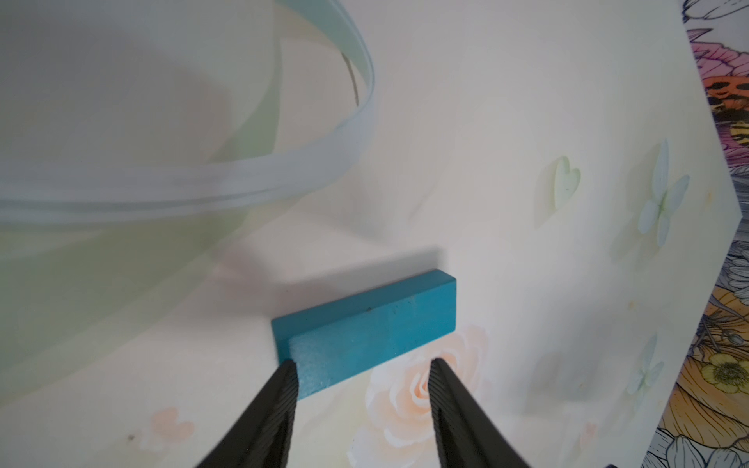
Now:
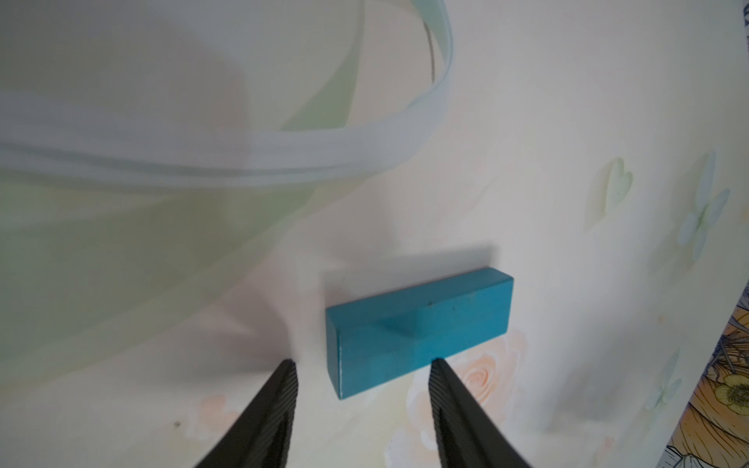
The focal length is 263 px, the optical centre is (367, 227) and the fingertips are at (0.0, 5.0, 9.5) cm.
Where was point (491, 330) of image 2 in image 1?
[438, 329]
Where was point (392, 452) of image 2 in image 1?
[355, 451]
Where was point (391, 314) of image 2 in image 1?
[334, 321]
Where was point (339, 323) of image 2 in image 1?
[285, 332]
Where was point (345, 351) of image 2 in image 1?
[294, 358]
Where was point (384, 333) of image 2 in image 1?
[327, 339]
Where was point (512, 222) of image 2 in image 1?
[456, 225]
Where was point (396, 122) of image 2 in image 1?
[325, 144]
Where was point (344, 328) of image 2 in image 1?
[290, 338]
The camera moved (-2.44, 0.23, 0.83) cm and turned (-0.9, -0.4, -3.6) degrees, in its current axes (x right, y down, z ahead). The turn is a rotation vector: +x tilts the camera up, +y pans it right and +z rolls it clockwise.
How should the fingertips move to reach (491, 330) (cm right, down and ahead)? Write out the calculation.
Same point in image 1: (438, 329)
Lens distortion: small
Corrected for the turn = (438, 329) rotated by (0.9, 0.4, 3.6) degrees = (433, 329)
Disparity in x = 433 - 491 = -58 px
Pixels from centre = 433 - 367 = 66 px
Depth = (focal length · move right - pixels from centre · move ahead) / disparity = (263 · (-2.44) - 66 · 0.83) / (-58) = (-641.72 - 54.78) / (-58) = -696.5 / (-58) = 12.0 cm
Right of the camera ≈ 5.7 cm
Down from the camera ≈ 4.4 cm
Offset = (right, down, depth) - fingertips = (5.7, 4.4, 12.0) - (0.0, 5.0, 9.5) = (5.7, -0.6, 2.5) cm
Between the fingers? no
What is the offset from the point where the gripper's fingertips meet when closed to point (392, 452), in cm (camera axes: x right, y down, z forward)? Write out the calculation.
Same point in image 1: (355, 451)
Lens distortion: small
Corrected for the turn = (355, 451) rotated by (0.9, 0.4, 3.6) degrees = (343, 443)
Disparity in x = 343 - 392 = -49 px
Pixels from centre = 343 - 367 = -24 px
Depth = (focal length · move right - pixels from centre · move ahead) / disparity = (263 · (-2.44) - (-24) · 0.83) / (-49) = (-641.72 - (-19.92)) / (-49) = -621.8 / (-49) = 12.7 cm
Right of the camera ≈ 1.2 cm
Down from the camera ≈ 10.2 cm
Offset = (right, down, depth) - fingertips = (1.2, 10.2, 12.7) - (0.0, 5.0, 9.5) = (1.2, 5.2, 3.2) cm
Between the fingers? no
